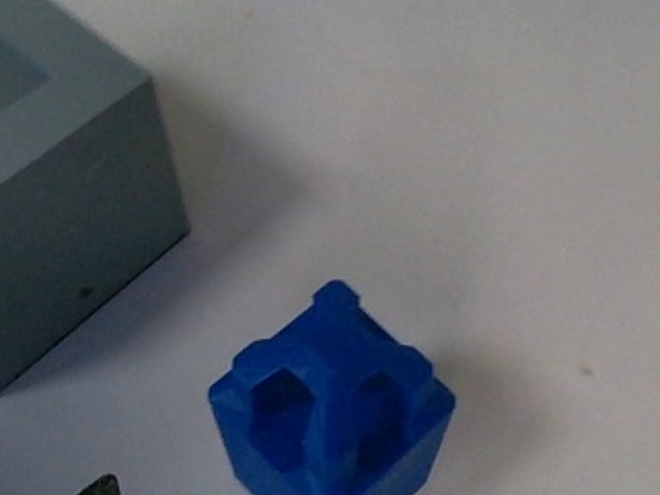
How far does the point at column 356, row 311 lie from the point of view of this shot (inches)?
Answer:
The point at column 356, row 311 sits about 7 inches away.
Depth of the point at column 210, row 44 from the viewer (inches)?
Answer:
I'd say 14 inches.
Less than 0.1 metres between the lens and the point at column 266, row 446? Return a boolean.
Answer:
false
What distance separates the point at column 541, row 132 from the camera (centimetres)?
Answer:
The camera is 34 centimetres from the point at column 541, row 132.
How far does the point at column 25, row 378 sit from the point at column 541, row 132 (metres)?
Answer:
Roughly 0.22 metres in a straight line.
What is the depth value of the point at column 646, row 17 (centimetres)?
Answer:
It's about 38 centimetres away.
